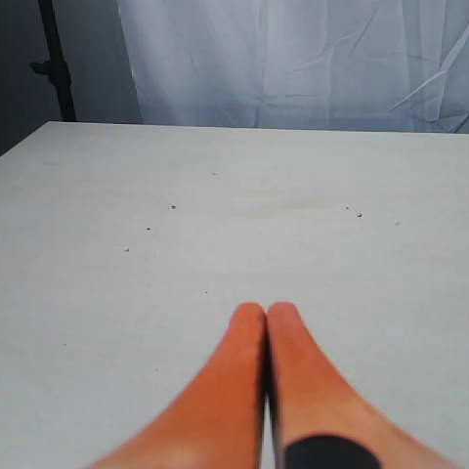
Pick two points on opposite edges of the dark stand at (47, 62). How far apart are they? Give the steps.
Physical span ≈ 4.9 cm
Edge pixels: (30, 67), (63, 59)
Span in pixels = √((63 − 30)² + (67 − 59)²) = 34 px
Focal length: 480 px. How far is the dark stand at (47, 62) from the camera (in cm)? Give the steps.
Distance from the camera = focal length × physical span / span in pixels = 480 × 4.9 / 34 = 69.2 cm
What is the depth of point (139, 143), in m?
0.663
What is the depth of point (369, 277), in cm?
40.9
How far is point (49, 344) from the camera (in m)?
0.356
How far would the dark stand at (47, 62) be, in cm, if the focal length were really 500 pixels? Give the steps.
Distance from the camera = focal length × physical span / span in pixels = 500 × 4.9 / 34 = 72.1 cm
